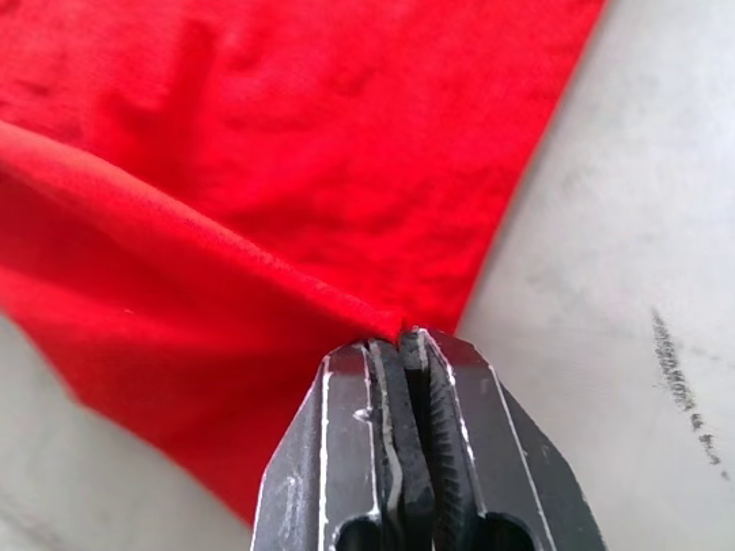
Can you tell me whether the surface at <635, 151> or the surface at <372, 413> is closer to the camera? Use a full sentence.
Out of the surface at <635, 151> and the surface at <372, 413>, closest to the camera is the surface at <372, 413>.
Work out how far the surface at <689, 251> is from the camera's viewpoint. Measure in cm. Use a full sentence.
Relative to the camera, the surface at <689, 251> sits at a depth of 11.7 centimetres.
camera to the surface at <480, 365> distance pls
Measure in cm. Use a full sentence.
The depth of the surface at <480, 365> is 7.7 centimetres.
Work out how far the surface at <391, 63> is from the camera's viewpoint. Measure in cm. Use a full sentence.
The surface at <391, 63> has a depth from the camera of 12.6 centimetres.
I'd like to know the distance between the surface at <480, 365> and the surface at <635, 151>. Measure in cm. Use a full sentence.
The actual distance between the surface at <480, 365> and the surface at <635, 151> is close to 7.3 centimetres.
